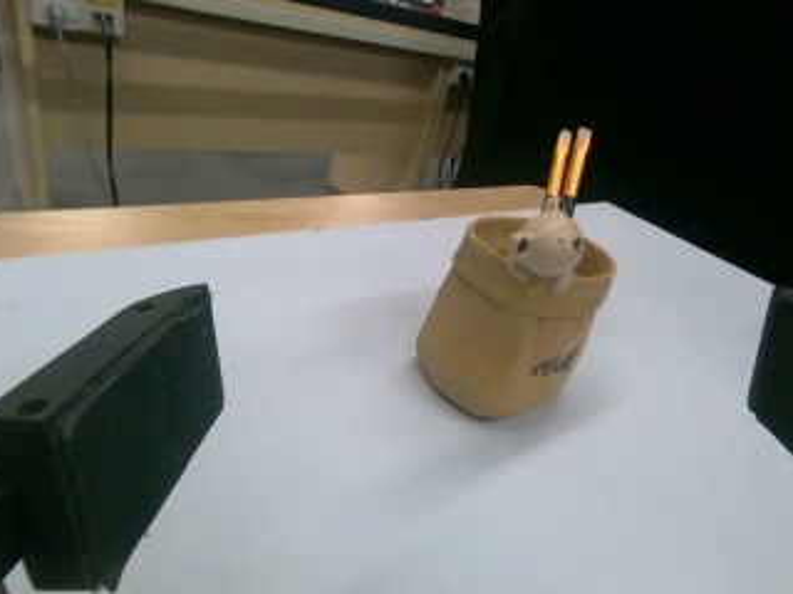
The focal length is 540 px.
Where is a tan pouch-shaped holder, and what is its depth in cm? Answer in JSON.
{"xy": [516, 325], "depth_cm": 23.1}
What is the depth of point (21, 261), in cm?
27.6
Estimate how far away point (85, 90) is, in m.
1.265
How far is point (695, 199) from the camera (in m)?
1.128
